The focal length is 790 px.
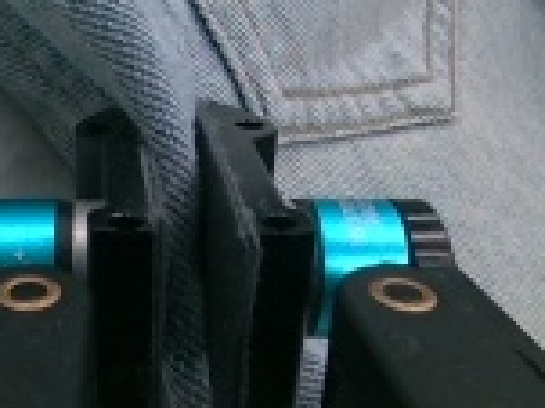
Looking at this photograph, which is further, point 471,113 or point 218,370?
point 471,113

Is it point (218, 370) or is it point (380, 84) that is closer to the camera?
point (218, 370)

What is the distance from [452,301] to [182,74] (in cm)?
4.4

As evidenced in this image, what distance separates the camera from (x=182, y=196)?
0.305 feet

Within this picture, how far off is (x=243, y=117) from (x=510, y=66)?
0.363 feet

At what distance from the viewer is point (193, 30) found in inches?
4.44

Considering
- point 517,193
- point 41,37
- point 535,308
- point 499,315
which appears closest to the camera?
point 499,315

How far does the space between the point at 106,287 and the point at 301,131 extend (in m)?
0.056

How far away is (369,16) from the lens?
16.0 centimetres

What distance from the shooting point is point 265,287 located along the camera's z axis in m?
0.080

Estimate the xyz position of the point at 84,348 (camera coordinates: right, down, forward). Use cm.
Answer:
(-1.5, 1.2, 6.4)

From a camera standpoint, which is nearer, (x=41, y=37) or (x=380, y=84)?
(x=41, y=37)

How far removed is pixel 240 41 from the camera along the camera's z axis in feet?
0.398

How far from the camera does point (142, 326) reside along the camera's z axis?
0.082 m

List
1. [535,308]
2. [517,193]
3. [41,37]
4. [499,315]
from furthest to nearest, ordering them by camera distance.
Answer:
[517,193], [535,308], [41,37], [499,315]

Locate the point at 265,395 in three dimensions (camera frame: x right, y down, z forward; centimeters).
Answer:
(-0.1, 2.0, 8.5)

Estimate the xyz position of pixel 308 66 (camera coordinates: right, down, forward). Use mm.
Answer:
(6, -23, 136)

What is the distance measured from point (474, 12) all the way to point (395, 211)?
11.8 centimetres

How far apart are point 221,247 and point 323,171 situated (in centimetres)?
4.4

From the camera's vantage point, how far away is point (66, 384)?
59 mm

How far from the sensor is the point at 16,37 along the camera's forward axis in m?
0.101

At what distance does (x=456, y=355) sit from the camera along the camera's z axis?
70 millimetres

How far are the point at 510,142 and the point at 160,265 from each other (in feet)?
0.374
